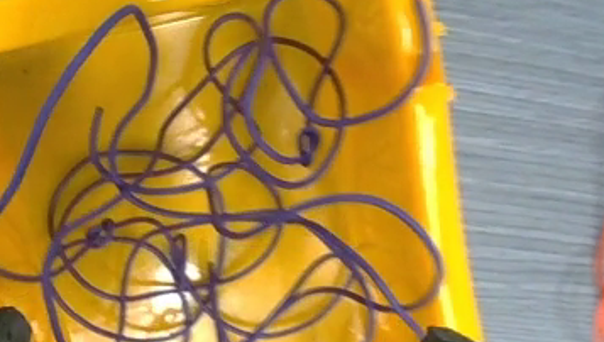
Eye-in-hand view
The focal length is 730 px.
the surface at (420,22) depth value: 16.5 cm
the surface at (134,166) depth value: 22.7 cm
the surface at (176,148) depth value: 22.9 cm
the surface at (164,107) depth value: 22.7 cm
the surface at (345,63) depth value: 19.7 cm
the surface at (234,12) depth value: 22.4 cm
